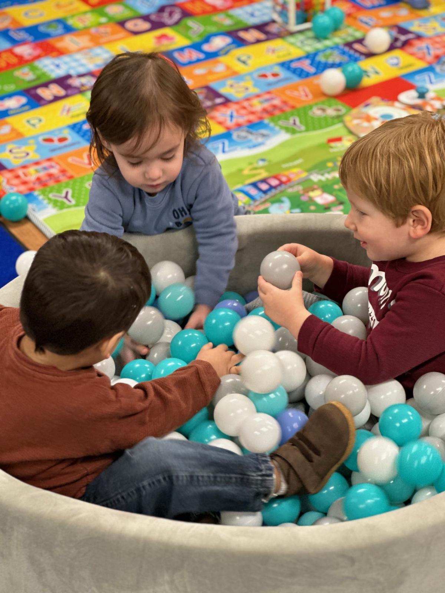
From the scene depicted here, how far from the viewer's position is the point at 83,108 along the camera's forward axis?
244cm

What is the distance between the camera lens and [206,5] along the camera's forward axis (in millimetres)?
2984

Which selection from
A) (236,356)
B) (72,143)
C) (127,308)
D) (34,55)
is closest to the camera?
(127,308)

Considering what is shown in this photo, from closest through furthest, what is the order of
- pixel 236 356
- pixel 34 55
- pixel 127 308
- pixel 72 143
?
pixel 127 308
pixel 236 356
pixel 72 143
pixel 34 55

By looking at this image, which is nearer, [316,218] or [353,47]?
[316,218]

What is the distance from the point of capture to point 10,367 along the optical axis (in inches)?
38.8

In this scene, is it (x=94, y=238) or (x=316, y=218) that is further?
(x=316, y=218)

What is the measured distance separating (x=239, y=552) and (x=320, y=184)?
4.46 feet

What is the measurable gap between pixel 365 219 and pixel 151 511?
0.53 metres

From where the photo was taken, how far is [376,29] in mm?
2637

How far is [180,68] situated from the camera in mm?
2580

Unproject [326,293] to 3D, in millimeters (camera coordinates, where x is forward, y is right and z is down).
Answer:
(1486, 204, -5)

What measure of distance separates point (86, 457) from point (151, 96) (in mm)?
599

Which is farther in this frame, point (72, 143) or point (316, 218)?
point (72, 143)

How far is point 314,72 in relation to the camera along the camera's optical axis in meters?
2.55

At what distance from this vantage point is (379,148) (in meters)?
1.10

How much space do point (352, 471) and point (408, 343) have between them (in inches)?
9.7

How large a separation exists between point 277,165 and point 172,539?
1.45 m

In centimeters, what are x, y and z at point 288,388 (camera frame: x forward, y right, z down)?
(127, 11, 15)

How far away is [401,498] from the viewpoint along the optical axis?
113 centimetres

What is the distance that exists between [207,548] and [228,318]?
1.81 ft

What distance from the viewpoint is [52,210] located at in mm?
2037

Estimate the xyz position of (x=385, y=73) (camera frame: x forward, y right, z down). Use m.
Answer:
(2.53, 0.55, -0.74)
